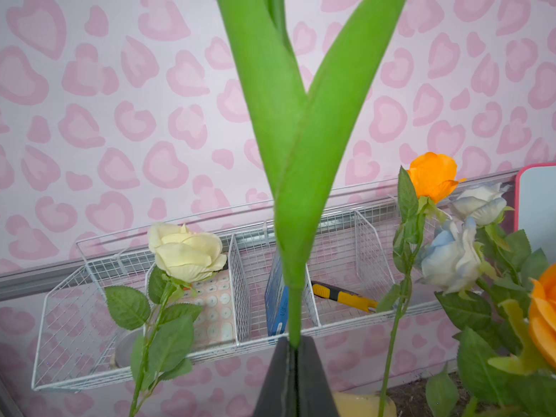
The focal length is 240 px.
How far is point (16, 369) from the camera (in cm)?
44.6
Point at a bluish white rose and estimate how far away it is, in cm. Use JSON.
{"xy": [451, 261], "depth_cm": 21.7}
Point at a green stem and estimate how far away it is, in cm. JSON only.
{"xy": [470, 410], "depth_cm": 17.7}
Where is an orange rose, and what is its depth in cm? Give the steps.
Position in the image: (432, 171)
Edges: (423, 154), (445, 197)
Size in the image = sqrt((445 - 423)**2 + (197 - 154)**2) = 48 px
Physical size ~ 5.7 cm
Depth = focal length * physical size / size in the image = 240 * 5.7 / 48 = 28.5 cm
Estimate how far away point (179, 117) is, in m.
0.373
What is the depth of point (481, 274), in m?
0.223
